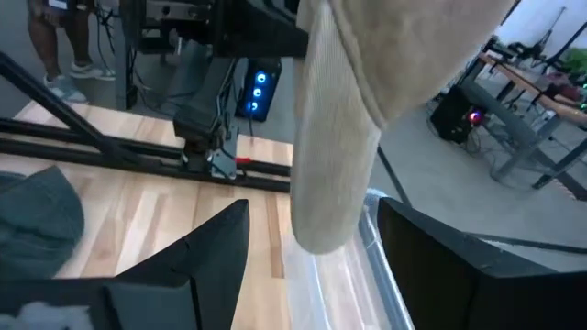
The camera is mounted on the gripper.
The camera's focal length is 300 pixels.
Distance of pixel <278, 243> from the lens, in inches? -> Roughly 22.3 in.
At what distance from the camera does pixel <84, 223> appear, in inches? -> That's 18.8 in.
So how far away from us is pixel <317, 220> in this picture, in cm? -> Looks like 14.6 cm.
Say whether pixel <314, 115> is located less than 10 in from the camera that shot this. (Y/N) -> Y
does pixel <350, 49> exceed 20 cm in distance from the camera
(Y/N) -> N
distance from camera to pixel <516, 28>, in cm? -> It's 372.7 cm away.
